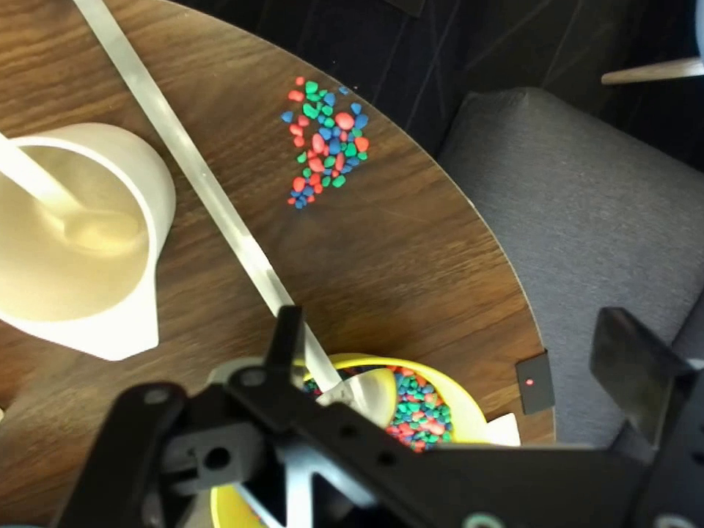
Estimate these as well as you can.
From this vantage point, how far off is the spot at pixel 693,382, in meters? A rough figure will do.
0.12 meters, roughly.
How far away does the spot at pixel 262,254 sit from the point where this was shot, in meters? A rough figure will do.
That's 0.31 meters.
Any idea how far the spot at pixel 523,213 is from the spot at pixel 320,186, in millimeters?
874 millimeters
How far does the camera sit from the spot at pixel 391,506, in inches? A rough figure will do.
About 3 inches from the camera.
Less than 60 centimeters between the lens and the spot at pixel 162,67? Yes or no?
Yes.
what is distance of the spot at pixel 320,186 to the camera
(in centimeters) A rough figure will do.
Approximately 33 centimeters.
